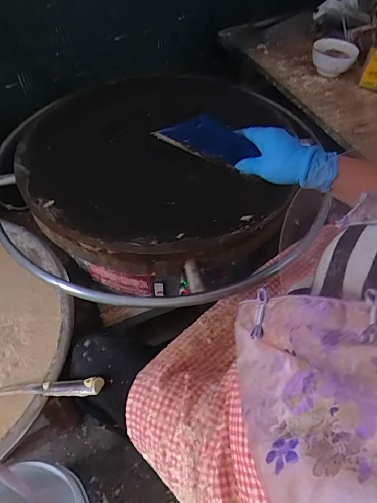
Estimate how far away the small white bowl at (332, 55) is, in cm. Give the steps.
Opposite edges: (312, 54), (359, 54)
True size ≈ 11.8 cm
Size in the image = 359 − 312 = 47 px
Focal length ≈ 380 px
Depth = focal length × true size / size in the image = 380 × 11.8 / 47 = 95.4 cm
